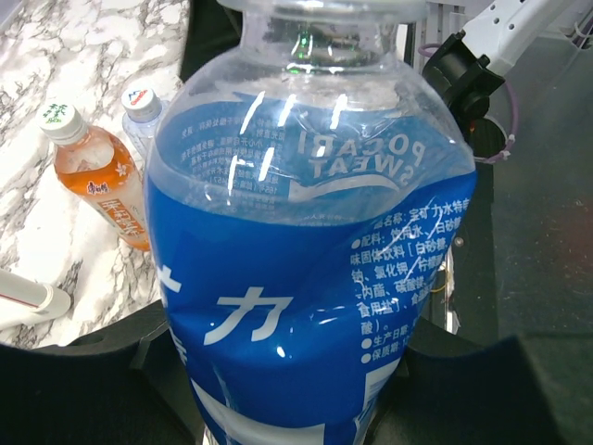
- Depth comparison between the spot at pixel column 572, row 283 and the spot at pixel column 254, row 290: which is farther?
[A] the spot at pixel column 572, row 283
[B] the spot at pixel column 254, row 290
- A
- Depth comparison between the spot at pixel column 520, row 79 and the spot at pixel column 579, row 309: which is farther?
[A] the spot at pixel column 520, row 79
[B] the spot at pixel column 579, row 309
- A
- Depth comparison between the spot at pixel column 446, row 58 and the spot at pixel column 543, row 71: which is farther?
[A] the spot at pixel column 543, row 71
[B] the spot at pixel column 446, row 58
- A
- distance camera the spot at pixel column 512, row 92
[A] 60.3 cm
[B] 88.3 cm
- A
